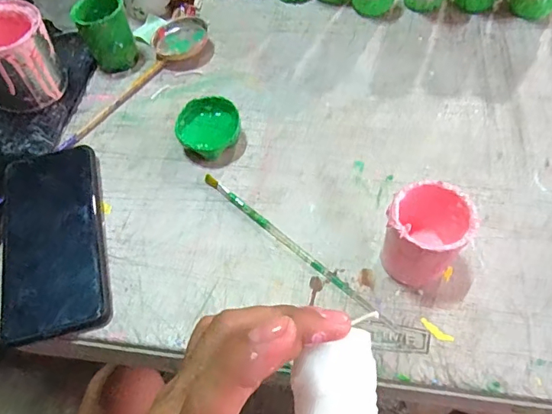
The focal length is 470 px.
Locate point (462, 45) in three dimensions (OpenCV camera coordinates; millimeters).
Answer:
(184, -160, 474)

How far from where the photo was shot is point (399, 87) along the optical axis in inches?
17.51

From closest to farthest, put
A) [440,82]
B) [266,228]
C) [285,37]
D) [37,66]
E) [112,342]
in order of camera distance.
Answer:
[112,342] < [266,228] < [37,66] < [440,82] < [285,37]

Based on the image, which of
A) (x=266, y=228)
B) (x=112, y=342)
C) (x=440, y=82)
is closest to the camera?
(x=112, y=342)

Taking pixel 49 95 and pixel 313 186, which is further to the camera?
pixel 49 95

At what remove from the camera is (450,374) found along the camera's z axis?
1.006 feet

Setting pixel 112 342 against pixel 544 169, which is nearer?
pixel 112 342

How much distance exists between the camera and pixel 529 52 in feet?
1.525

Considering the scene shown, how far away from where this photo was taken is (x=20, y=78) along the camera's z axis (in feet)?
1.305

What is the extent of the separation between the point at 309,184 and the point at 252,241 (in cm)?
7.0

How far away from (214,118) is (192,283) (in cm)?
14.2

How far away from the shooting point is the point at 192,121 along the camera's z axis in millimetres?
398

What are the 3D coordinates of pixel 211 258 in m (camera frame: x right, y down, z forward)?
(-0.049, 0.039, 0.354)

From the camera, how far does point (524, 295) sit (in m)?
0.332

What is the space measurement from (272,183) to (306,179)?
29 mm

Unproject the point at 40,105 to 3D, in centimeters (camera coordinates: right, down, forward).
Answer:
(-22.1, -9.5, 42.7)

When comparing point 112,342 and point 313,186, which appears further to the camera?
point 313,186

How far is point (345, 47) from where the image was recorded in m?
0.480

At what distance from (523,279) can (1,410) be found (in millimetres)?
1087

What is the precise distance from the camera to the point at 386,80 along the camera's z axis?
0.451m

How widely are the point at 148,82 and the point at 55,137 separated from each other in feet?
0.345

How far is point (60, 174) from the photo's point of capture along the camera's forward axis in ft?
1.248

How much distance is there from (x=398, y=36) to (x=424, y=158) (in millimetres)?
158
